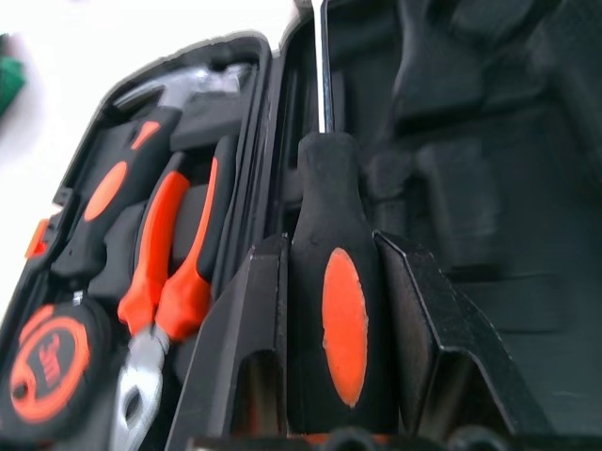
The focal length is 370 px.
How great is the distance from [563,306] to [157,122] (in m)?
0.213

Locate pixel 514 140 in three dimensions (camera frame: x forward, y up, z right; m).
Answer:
(0.139, 0.033, 0.081)

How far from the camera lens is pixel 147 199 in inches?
7.99

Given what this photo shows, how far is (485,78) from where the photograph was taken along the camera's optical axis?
0.149 metres

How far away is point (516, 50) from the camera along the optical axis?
5.84 inches

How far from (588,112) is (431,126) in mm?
53

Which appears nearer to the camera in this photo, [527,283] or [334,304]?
[334,304]

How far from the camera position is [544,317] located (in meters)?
0.110

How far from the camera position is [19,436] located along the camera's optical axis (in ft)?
0.503

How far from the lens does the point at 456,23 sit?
167 millimetres

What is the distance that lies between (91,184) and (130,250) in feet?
0.250

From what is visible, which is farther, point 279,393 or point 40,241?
point 40,241

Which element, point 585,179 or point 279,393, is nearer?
point 279,393

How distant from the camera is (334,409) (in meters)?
0.066

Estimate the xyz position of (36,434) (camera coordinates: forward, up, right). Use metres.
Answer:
(0.151, -0.085, -0.108)

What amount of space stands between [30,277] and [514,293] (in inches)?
9.05

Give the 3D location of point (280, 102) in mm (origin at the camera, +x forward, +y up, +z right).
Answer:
(180, 60, -9)

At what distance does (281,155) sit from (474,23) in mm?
104

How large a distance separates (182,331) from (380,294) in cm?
9.3

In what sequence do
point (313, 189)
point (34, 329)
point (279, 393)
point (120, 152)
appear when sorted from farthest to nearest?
point (120, 152) > point (34, 329) > point (313, 189) > point (279, 393)

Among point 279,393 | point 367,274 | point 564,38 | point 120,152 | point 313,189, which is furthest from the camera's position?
point 120,152

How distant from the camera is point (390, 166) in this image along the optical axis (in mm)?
142

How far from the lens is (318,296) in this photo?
0.249 feet
